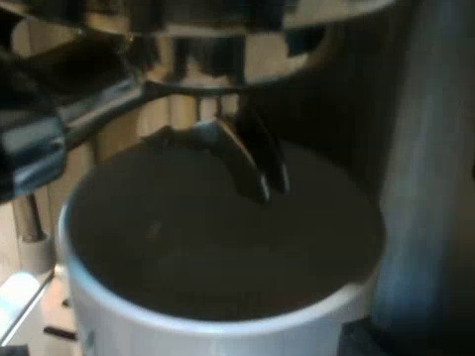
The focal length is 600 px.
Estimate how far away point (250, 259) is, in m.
0.14
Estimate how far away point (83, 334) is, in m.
0.15
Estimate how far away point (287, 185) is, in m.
0.15
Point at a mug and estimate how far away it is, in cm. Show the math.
Pixel: (214, 296)
Endpoints: (71, 300), (369, 300)
Span in the image = 369 − 71 = 298 px
Actual span ≈ 6.9 cm
Distance = focal length × actual span ÷ span in the image = 600 × 6.9 ÷ 298 = 13.9 cm
